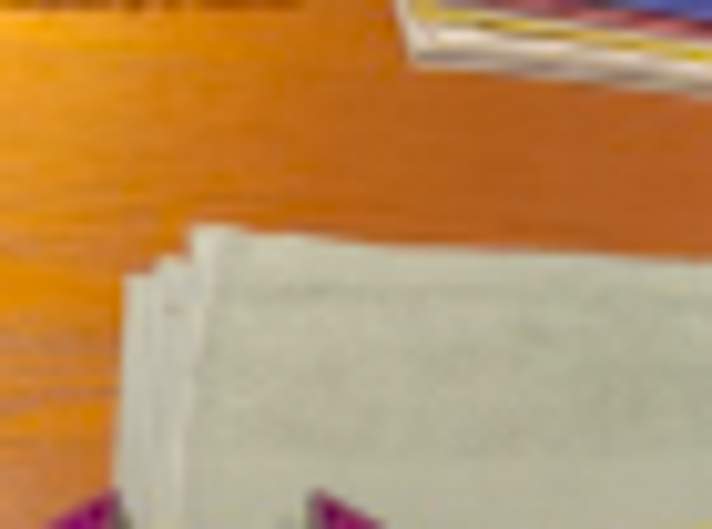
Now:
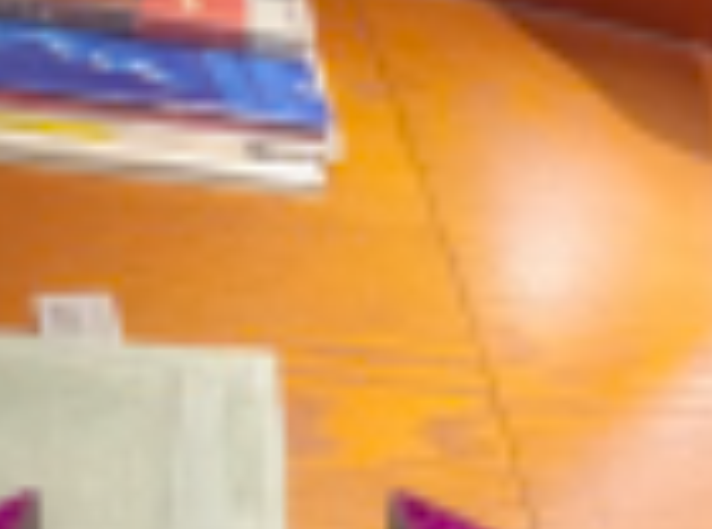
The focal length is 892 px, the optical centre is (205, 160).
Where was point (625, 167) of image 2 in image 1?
out of view
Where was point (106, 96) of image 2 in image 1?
out of view
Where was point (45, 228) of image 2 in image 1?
out of view
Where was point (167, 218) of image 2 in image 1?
out of view
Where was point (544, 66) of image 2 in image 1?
out of view
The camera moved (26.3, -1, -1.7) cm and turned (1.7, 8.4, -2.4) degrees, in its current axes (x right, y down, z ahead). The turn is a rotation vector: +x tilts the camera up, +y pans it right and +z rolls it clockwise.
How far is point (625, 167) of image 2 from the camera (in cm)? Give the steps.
Same point in image 1: out of view, so can't triangulate
Estimated depth ≈ 49.1 cm
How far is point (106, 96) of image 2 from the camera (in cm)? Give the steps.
Same point in image 1: out of view, so can't triangulate
Estimated depth ≈ 40.6 cm
